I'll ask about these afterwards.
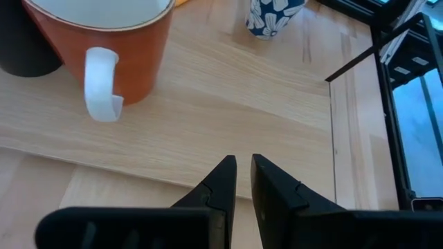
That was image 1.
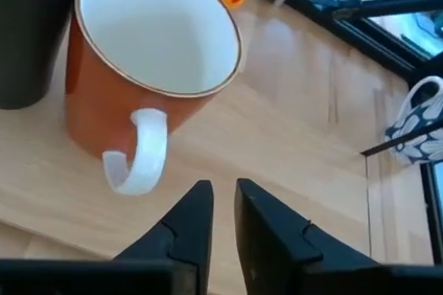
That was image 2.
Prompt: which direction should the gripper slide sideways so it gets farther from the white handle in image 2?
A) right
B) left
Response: A)

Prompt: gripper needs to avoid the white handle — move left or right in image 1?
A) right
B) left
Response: A)

